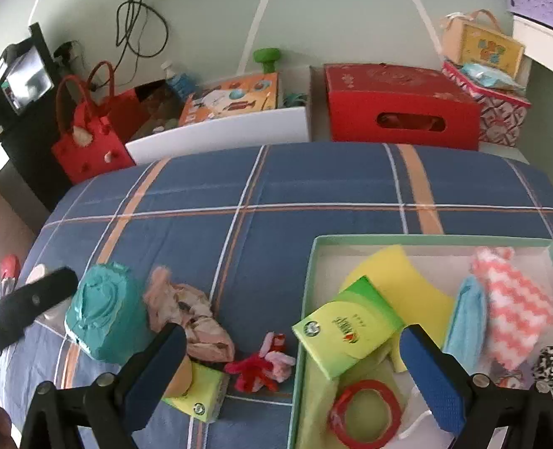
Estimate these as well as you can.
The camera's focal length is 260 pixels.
Is the light blue cloth at <466, 315> or the crumpled pink cloth at <186, 315> the nearer one? The light blue cloth.
am i right that the green packet at <349, 327> is further from camera than the green-rimmed tray at <433, 239>
(yes/no) No.
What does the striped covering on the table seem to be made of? Woven fabric
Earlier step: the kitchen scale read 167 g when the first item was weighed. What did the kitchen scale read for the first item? The kitchen scale read 167 g for the first item.
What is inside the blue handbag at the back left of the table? The handbag is red, not blue; its contents aren't visible.
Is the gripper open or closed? Open
Range to the point at <248, 371> (inches)? 7 inches.
Measure the light blue cloth at <466, 315> to the point at <418, 207>, straight line. (Unit: inches) 7 inches.
